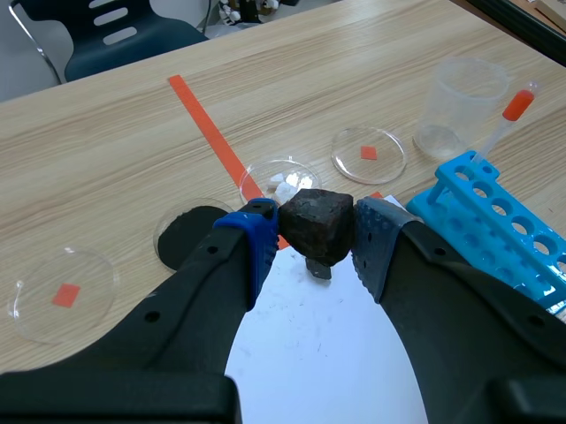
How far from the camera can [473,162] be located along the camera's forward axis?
0.322 m

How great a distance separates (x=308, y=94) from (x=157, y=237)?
28.6cm

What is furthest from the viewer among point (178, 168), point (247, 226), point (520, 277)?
point (178, 168)

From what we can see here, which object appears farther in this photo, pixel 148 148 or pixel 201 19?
pixel 201 19

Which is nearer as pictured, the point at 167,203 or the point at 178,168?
the point at 167,203

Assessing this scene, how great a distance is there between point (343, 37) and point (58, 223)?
49.9 cm

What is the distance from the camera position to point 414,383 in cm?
28.4

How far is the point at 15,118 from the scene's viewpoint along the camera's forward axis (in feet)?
1.471

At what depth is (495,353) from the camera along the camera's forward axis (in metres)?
0.074

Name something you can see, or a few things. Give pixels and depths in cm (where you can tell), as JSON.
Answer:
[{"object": "dark mineral", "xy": [317, 218], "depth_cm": 13.4}, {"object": "smaller mineral", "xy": [319, 269]}, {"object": "white paper", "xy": [327, 353], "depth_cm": 29.7}]

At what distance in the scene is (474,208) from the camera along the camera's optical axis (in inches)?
11.92

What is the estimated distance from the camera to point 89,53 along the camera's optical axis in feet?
3.328

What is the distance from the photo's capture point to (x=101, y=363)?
2.59 inches

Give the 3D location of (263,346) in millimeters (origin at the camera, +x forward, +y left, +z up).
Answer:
(299, 20, -111)

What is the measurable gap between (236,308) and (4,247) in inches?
13.94

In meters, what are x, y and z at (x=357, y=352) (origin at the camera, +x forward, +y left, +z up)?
(0.298, -0.061, -0.115)

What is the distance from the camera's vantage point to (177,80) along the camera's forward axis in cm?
50.0

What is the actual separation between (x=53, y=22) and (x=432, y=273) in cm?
120.1
